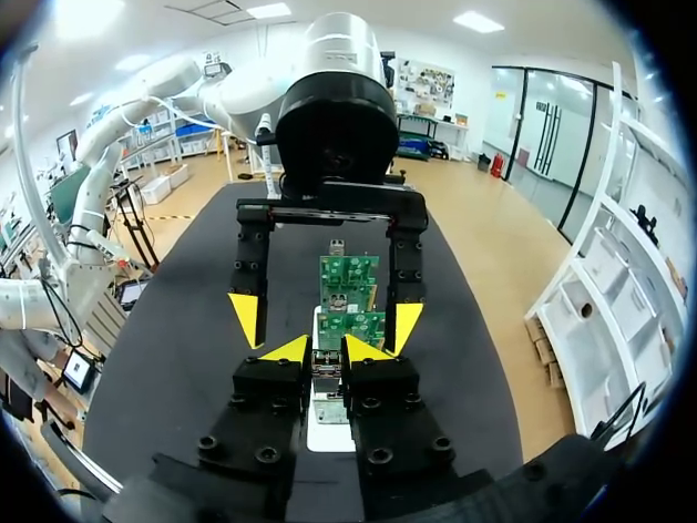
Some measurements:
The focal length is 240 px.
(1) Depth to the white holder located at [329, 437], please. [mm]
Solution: 221
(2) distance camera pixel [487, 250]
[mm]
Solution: 1791
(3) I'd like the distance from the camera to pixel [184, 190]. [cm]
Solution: 246.6
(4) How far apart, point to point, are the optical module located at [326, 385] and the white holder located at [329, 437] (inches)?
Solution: 7.0
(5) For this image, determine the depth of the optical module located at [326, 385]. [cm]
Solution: 11.4
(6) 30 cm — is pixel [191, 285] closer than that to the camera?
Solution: No.
